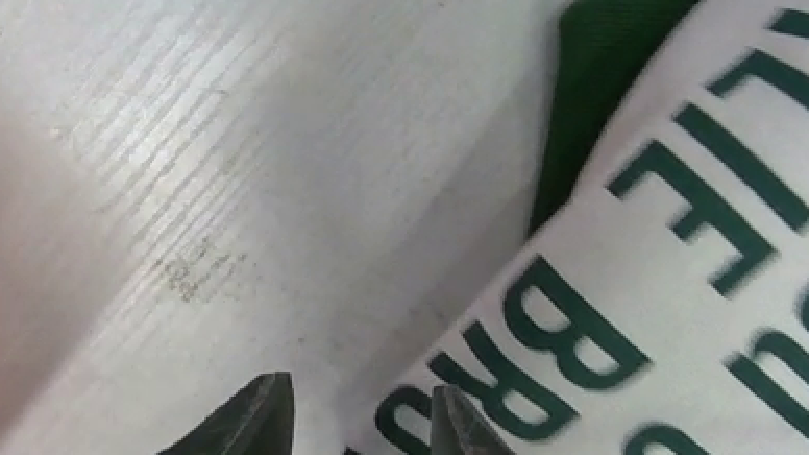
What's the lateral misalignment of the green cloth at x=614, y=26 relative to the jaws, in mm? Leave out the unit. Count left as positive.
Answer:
-51
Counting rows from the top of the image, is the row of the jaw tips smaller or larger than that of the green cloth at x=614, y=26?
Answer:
Larger.
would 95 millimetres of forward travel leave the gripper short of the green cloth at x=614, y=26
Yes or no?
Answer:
No.
